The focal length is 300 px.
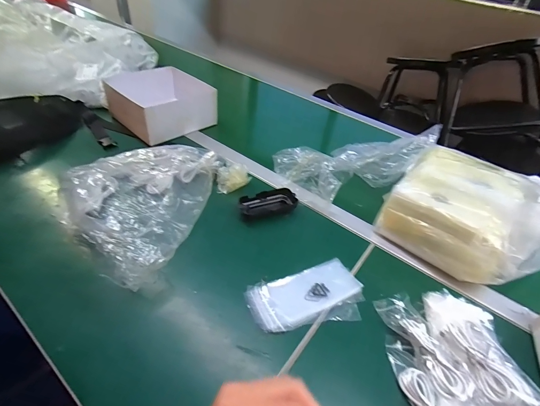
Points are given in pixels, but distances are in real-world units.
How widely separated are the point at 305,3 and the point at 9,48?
7.123 ft

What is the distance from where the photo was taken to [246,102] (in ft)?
7.754

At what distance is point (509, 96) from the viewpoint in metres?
1.403

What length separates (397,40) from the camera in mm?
2448

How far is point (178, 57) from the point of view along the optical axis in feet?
5.704

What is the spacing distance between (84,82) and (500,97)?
1733 millimetres

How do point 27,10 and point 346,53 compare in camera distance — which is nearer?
point 27,10

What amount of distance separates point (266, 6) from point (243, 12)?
201mm

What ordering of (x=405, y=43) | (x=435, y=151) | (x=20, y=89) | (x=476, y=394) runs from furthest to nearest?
(x=405, y=43), (x=20, y=89), (x=435, y=151), (x=476, y=394)

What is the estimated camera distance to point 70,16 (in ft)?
3.512

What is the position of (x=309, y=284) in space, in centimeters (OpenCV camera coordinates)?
(6.2, 12.6, 46.4)

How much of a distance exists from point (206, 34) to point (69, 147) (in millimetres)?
1784

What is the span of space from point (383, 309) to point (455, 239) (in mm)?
158

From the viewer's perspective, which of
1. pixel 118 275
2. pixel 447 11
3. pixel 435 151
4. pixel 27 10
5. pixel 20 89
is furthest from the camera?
pixel 447 11

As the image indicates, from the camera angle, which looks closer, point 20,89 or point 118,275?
point 118,275

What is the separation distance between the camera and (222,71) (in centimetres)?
191.8

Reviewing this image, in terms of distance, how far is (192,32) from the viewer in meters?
2.009

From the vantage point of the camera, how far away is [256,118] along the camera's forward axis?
2.538m

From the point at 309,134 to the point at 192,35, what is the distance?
1.169 meters

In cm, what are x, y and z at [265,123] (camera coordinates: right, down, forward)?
(-3.9, -68.6, 258.1)

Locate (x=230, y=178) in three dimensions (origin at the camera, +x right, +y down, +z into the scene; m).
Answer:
(-0.079, -0.048, 0.593)

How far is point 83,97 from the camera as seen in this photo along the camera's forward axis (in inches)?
31.20

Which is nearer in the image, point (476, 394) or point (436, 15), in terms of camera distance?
point (476, 394)
